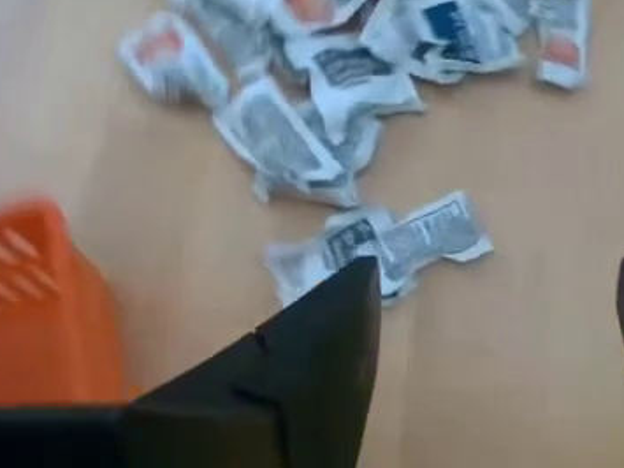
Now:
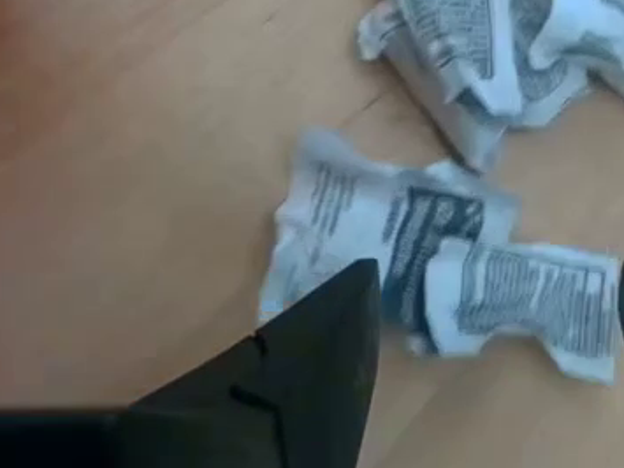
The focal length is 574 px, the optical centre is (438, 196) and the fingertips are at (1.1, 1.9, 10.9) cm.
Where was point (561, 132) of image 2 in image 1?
[383, 155]
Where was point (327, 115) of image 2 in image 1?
[267, 238]
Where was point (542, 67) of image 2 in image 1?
[340, 141]
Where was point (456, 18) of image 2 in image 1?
[287, 153]
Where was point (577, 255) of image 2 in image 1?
[437, 203]
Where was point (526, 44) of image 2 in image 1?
[328, 136]
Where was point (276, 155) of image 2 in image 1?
[259, 272]
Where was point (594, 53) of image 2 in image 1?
[366, 110]
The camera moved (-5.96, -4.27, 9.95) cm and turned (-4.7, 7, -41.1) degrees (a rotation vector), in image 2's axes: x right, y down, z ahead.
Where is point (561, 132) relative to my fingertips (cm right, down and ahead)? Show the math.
In image 1: (383, 155)
Lens distortion: small
With the camera's turn undone = (383, 155) rotated by (4.7, -7, 41.1) degrees = (374, 59)
Shift in x = 374 - 561 = -187 px
Pixels from centre = 374 - 438 = -64 px
Depth = (focal length * move right - pixels from centre * move ahead) / shift = (574 * (-5.96) - (-64) * 9.95) / (-187) = (-3421.04 - (-636.8)) / (-187) = -2784.24 / (-187) = 14.9 cm
Right of the camera = (x - centre x) * depth / focal length = (561 - 438) * 14.9 / 574 = 3.2 cm
Down from the camera = (y - centre y) * depth / focal length = (132 - 196) * 14.9 / 574 = -1.7 cm
From the fingertips = (right, down, depth) - fingertips = (3.2, -1.7, 14.9) - (1.1, 1.9, 10.9) = (2.1, -3.6, 4.0) cm
Would closing now pinch that exact spot? no
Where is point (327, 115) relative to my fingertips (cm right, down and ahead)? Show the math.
In image 1: (267, 238)
Lens distortion: small
With the camera's turn undone = (267, 238) rotated by (4.7, -7, 41.1) degrees = (224, 42)
Shift in x = 224 - 327 = -103 px
Pixels from centre = 224 - 438 = -214 px
Depth = (focal length * move right - pixels from centre * move ahead) / shift = (574 * (-5.96) - (-214) * 9.95) / (-103) = (-3421.04 - (-2129.3)) / (-103) = -1291.74 / (-103) = 12.5 cm
Right of the camera = (x - centre x) * depth / focal length = (327 - 438) * 12.5 / 574 = -2.4 cm
Down from the camera = (y - centre y) * depth / focal length = (115 - 196) * 12.5 / 574 = -1.8 cm
From the fingertips = (right, down, depth) - fingertips = (-2.4, -1.8, 12.5) - (1.1, 1.9, 10.9) = (-3.5, -3.7, 1.6) cm
Would closing now pinch that exact spot? no
